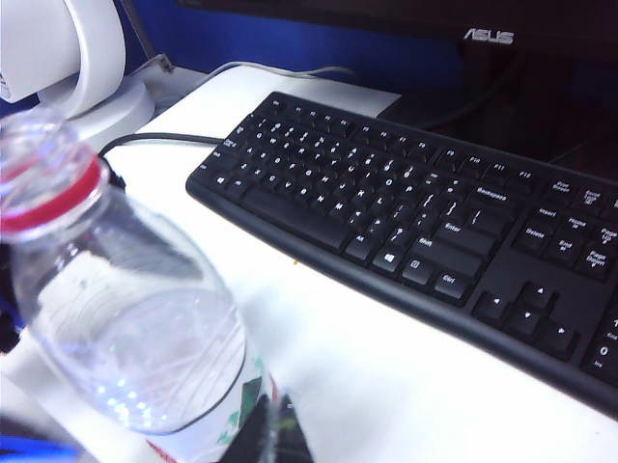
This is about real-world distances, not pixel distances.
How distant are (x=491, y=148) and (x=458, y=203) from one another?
0.220ft

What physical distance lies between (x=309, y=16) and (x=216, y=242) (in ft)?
0.66

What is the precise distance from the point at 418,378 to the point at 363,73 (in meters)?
0.39

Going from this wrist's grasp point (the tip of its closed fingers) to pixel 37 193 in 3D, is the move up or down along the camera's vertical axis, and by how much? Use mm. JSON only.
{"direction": "up", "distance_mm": 47}

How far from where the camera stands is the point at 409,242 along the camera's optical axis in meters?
0.32

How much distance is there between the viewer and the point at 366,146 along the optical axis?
39.2cm

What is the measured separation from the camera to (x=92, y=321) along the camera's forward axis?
136 millimetres

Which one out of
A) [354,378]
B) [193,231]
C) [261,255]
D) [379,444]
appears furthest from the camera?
[193,231]

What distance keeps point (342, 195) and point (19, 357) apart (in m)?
0.28

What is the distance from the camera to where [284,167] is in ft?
1.32

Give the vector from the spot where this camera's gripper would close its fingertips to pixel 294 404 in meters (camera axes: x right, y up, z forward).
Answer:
(-0.004, -0.075, 0.185)

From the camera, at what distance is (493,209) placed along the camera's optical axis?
1.041ft

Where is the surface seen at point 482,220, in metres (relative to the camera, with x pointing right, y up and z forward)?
(0.120, 0.007, 0.315)

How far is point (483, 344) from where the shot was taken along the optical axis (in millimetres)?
275

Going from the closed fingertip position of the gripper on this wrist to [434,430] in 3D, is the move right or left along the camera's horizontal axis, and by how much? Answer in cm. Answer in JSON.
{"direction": "right", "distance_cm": 7.8}

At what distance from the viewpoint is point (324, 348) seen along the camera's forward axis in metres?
0.30

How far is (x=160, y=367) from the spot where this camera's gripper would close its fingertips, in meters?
0.06

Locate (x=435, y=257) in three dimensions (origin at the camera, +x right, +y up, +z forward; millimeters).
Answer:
(84, -19, 308)

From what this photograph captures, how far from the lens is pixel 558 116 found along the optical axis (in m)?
0.34

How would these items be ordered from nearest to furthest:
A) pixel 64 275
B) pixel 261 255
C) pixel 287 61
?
pixel 64 275
pixel 261 255
pixel 287 61

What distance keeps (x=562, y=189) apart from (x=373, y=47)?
283 millimetres

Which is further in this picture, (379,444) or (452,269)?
(452,269)

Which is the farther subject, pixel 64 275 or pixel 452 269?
pixel 452 269

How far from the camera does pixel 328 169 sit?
0.39 metres

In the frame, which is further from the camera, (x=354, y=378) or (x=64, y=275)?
(x=354, y=378)

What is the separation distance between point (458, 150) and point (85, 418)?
338mm

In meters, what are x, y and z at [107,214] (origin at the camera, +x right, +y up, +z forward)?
(-0.063, 0.005, 0.135)
